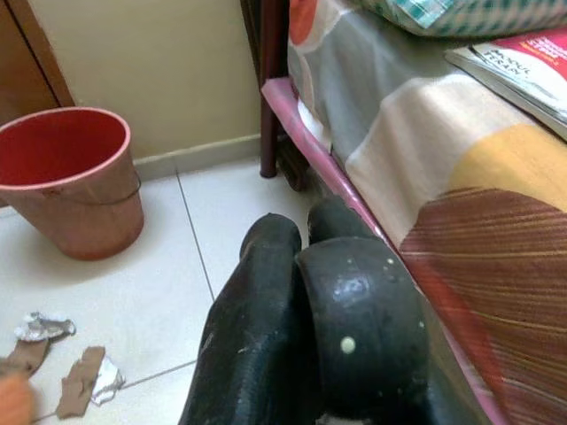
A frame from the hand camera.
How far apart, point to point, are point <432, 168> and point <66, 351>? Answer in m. The distance of point <432, 168> from point <66, 351> is about 0.781 m.
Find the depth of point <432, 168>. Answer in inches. Looking through the camera, point <432, 168> is about 17.1 in away.
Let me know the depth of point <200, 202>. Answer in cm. In camera coordinates, point <200, 202> has a depth of 104.0 cm.
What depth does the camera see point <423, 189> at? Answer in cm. The depth of point <423, 189> is 45.4 cm.
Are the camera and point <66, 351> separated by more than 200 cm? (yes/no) No
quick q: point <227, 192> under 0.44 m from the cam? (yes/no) No
